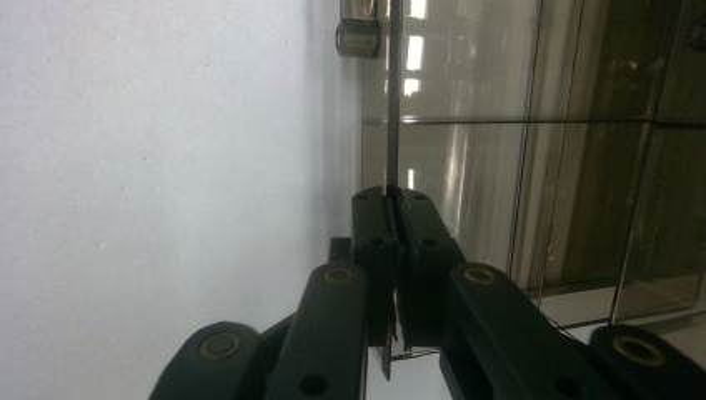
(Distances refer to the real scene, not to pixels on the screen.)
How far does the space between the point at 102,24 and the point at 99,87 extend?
0.017 meters

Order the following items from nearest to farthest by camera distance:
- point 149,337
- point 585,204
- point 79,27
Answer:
1. point 79,27
2. point 149,337
3. point 585,204

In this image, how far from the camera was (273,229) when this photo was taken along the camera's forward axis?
12.3cm

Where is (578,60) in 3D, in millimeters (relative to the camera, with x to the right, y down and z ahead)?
(87, -53, 139)

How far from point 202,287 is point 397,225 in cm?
7.3

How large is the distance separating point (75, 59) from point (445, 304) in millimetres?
113

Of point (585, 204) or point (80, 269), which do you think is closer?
point (80, 269)

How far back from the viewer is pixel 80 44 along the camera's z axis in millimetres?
96

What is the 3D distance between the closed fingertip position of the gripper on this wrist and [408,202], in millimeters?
22

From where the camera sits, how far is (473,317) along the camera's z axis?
0.198ft

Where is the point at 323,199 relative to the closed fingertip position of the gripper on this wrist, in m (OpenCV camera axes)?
(-0.019, -0.007, 0.013)

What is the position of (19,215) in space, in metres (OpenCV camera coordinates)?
(-0.094, 0.005, 0.101)

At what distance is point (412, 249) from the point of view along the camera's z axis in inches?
3.05

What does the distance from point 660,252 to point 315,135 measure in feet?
0.583

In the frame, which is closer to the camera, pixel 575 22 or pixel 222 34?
pixel 222 34

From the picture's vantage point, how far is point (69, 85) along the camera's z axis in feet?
0.319

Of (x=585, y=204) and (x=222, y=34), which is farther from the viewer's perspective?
(x=585, y=204)

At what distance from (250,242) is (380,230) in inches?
2.29

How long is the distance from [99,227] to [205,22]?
6.8 cm

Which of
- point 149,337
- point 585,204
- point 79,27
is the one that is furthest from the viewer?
point 585,204

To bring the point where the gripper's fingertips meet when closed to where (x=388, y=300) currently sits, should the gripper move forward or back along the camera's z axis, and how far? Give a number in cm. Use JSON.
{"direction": "back", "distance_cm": 3.4}

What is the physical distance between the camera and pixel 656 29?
0.140 meters

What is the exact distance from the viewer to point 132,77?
101 mm

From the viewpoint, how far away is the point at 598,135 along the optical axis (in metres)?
0.149

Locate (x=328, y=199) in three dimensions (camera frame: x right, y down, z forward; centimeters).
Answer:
(-0.8, 0.0, 12.6)

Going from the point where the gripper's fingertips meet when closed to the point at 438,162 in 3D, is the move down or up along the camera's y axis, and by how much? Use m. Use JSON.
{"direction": "up", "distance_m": 0.020}

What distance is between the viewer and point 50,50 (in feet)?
0.309
